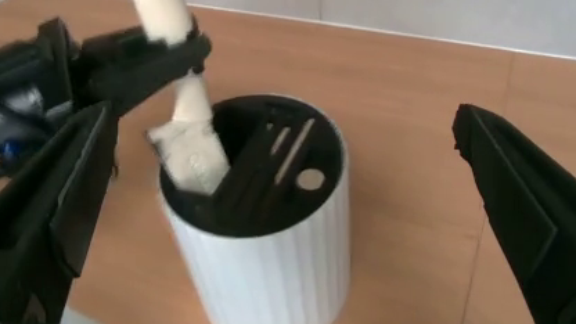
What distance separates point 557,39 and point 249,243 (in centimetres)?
58.7

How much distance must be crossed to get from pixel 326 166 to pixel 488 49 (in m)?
0.50

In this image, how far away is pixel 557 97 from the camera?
2.050 feet

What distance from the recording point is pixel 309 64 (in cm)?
73.4

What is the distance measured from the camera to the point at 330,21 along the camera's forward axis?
781 millimetres

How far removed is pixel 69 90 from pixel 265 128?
0.521ft

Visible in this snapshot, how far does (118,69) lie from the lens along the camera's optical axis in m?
0.26

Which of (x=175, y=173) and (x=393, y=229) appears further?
(x=393, y=229)

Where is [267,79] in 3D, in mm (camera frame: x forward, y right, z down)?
(714, -34, -132)

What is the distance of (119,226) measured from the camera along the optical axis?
1.815ft

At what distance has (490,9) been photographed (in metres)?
0.66

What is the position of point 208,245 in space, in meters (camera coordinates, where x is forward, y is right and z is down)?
(0.306, -0.054, 0.056)

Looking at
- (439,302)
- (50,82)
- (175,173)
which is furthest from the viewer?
(439,302)

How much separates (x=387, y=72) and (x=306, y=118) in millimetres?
371

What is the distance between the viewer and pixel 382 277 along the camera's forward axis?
47.6cm

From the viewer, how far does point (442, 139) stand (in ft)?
1.94

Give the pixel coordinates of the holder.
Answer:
(263, 252)

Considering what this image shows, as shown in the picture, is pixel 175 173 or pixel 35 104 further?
pixel 175 173
